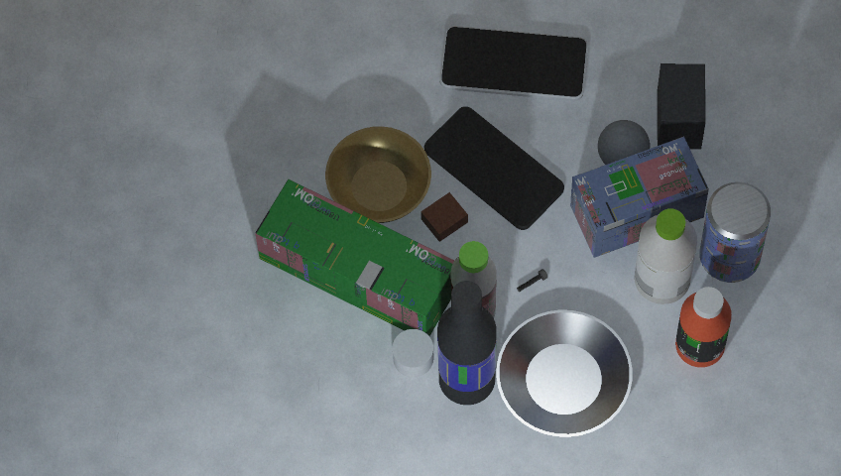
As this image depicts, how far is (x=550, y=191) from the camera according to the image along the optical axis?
3.193 meters

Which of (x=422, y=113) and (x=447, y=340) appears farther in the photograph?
(x=422, y=113)

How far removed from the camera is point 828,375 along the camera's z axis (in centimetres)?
311.1

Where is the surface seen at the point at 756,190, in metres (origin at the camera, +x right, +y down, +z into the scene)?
(0.349, -0.049, 3.064)

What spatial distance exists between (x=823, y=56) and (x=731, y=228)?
1.031ft

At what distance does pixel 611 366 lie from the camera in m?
3.108

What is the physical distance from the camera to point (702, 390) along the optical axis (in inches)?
122.31

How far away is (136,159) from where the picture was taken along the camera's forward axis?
322.6cm

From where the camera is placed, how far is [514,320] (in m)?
3.142

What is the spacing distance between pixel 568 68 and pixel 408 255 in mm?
312

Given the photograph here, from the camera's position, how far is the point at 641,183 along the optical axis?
3121 mm

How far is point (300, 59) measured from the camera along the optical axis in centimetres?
327.2

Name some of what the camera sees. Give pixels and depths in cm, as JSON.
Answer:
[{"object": "phone", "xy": [494, 168], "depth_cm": 320.6}, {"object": "bottle", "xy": [703, 327], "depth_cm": 303.2}]

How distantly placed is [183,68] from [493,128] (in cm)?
35.2

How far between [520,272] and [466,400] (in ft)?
0.536

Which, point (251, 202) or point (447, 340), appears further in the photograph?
point (251, 202)

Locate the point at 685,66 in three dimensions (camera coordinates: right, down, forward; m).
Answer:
(0.287, -0.185, 3.182)
